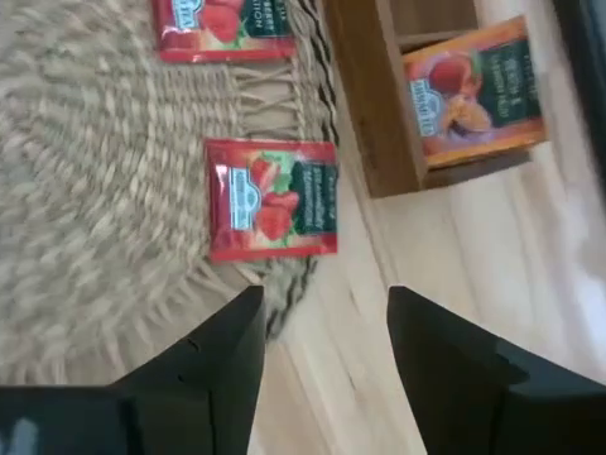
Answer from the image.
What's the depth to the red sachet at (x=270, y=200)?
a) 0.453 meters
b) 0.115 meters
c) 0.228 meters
c)
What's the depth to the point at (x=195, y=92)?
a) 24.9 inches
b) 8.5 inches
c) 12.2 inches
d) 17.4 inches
b)
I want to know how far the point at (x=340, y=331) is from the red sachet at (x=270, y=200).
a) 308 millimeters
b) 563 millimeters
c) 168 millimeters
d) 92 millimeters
d)
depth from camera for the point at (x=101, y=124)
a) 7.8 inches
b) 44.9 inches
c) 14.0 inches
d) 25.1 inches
a)
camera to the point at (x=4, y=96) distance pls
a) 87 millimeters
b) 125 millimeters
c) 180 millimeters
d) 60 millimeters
c)
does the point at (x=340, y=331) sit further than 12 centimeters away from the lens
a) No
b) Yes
b)
